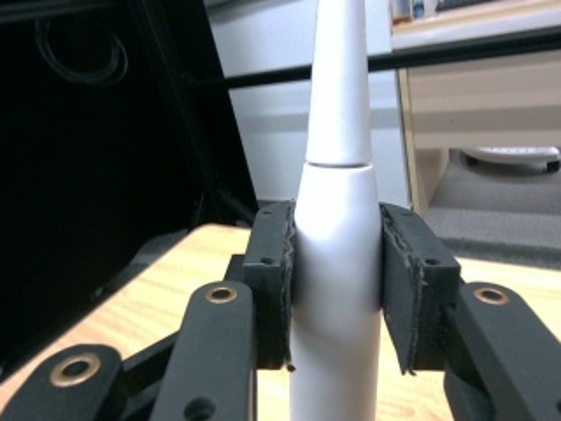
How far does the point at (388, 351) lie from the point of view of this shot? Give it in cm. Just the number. 31.1
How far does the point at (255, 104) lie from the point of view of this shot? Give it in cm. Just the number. 151.9
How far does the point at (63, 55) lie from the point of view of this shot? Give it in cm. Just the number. 116.2
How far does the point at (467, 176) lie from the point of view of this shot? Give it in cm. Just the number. 159.8
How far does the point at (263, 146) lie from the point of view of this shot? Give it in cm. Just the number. 160.8
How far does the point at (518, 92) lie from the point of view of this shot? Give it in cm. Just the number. 102.2
